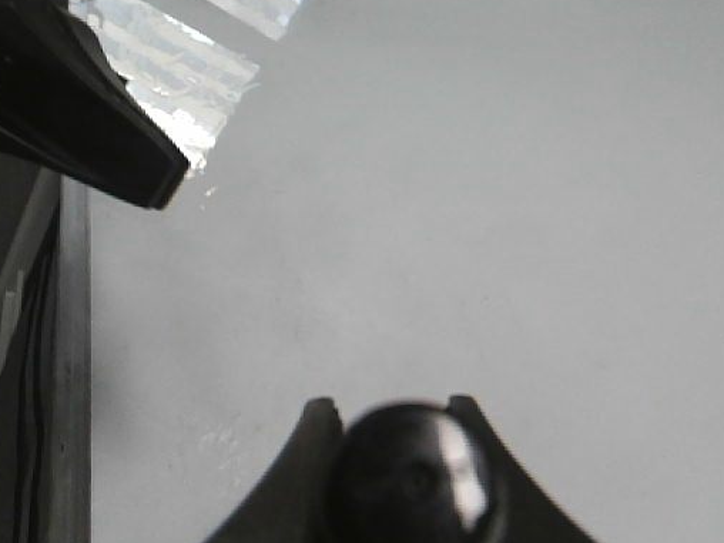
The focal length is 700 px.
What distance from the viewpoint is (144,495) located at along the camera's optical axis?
12.94 inches

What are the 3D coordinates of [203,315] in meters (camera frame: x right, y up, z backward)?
(-0.090, -0.025, -0.400)

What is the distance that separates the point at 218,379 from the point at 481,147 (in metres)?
0.22

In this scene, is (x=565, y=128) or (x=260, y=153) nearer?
(x=565, y=128)

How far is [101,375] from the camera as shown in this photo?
0.39m

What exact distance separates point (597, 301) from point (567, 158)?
115mm

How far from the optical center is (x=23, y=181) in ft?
3.18

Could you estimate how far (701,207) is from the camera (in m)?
0.37

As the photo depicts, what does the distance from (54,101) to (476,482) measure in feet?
0.68

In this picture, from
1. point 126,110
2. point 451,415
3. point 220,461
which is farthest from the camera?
point 220,461

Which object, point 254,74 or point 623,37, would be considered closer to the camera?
point 623,37

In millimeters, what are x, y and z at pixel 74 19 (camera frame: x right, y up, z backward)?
(-98, 86, -244)

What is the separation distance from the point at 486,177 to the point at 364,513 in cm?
36.7

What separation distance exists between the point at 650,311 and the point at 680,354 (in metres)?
0.03

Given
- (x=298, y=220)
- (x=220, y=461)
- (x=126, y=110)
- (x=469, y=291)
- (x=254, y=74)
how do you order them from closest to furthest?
(x=126, y=110)
(x=220, y=461)
(x=469, y=291)
(x=298, y=220)
(x=254, y=74)

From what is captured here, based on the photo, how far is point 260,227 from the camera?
442 mm

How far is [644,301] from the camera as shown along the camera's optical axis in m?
0.34

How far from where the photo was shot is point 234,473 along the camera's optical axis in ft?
1.07

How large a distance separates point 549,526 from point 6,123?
223 mm

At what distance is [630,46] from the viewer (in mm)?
490

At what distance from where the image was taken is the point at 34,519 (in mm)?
343

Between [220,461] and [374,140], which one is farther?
[374,140]

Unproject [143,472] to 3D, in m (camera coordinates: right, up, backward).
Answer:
(-0.102, -0.094, -0.337)
